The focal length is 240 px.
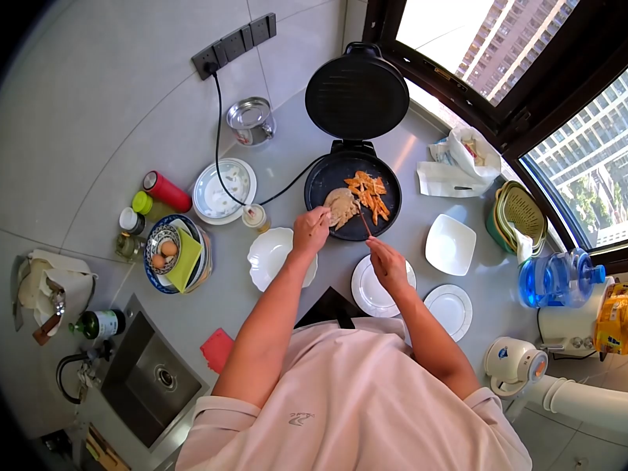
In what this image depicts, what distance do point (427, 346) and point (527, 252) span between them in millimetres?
438

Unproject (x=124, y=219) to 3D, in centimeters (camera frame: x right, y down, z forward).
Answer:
(-53.3, -4.5, 51.7)

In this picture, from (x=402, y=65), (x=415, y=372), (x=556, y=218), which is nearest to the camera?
(x=415, y=372)

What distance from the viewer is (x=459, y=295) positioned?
2.086 feet

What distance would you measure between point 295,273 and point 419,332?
28.9 centimetres

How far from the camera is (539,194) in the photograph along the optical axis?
501 millimetres

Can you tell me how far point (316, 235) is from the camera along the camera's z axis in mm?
526

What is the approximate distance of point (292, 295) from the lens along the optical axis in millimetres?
441

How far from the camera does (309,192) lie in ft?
2.251

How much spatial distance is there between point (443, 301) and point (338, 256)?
14.03 inches

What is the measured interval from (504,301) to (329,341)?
0.658 metres

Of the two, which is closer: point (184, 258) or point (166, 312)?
point (184, 258)

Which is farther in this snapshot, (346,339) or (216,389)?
(346,339)

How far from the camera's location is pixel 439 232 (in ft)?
2.083

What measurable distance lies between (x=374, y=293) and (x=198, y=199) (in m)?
0.610

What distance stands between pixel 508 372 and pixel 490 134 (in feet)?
2.603

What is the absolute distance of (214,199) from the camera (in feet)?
2.377

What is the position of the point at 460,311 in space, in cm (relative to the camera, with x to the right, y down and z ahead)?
(45.2, 23.8, 62.4)

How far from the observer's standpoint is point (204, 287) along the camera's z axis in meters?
0.665

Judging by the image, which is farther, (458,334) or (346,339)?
(458,334)

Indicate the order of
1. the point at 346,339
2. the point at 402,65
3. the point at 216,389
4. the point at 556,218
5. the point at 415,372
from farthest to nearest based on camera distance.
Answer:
the point at 402,65
the point at 556,218
the point at 346,339
the point at 415,372
the point at 216,389

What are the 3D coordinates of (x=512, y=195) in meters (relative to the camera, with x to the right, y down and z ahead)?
(0.688, -0.146, 0.621)

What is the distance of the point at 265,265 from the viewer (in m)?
0.636
